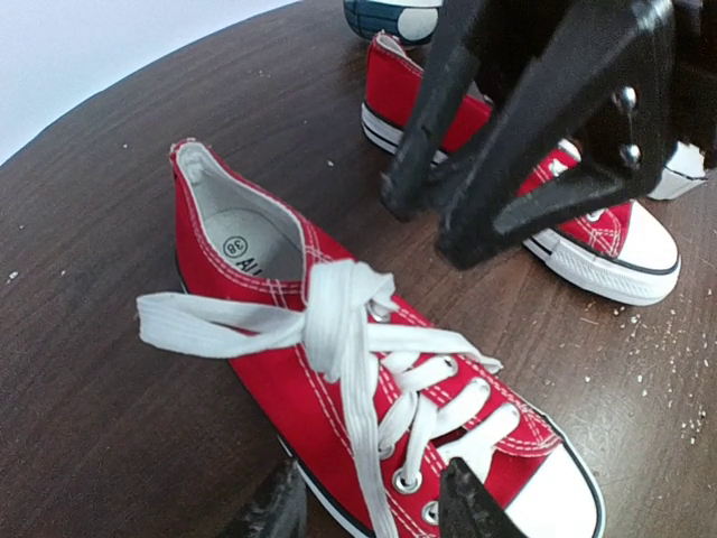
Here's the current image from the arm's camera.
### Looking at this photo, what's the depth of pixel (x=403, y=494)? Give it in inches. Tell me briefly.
Pixel (x=403, y=494) lies at roughly 4.5 in from the camera.

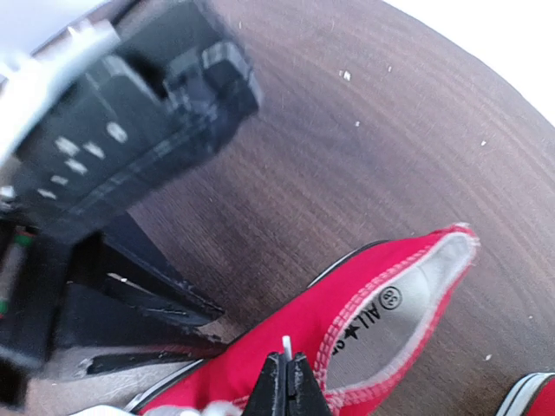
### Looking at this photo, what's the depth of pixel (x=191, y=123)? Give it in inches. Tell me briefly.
Pixel (x=191, y=123) lies at roughly 1.5 in from the camera.

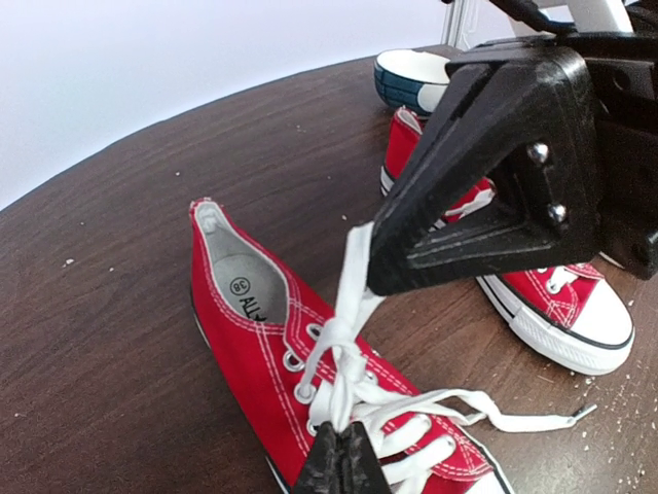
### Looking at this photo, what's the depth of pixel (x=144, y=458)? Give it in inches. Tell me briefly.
Pixel (x=144, y=458) lies at roughly 6.3 in from the camera.

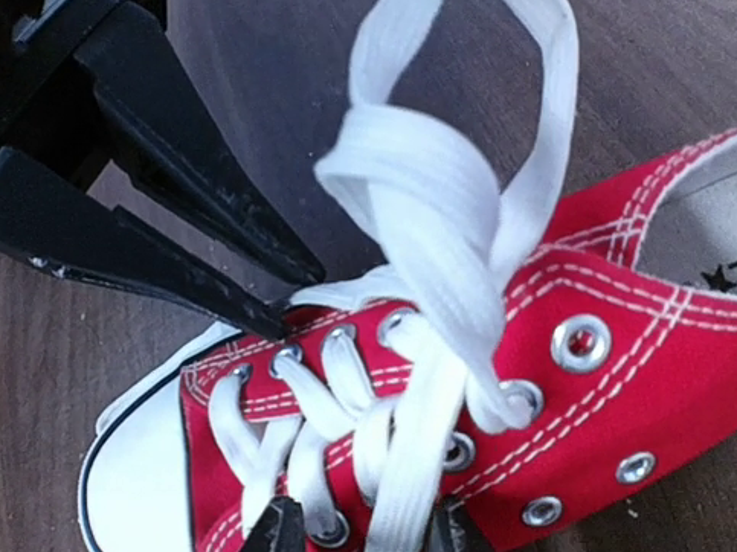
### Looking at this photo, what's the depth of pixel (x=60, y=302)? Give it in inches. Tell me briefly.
Pixel (x=60, y=302) lies at roughly 9.5 in from the camera.

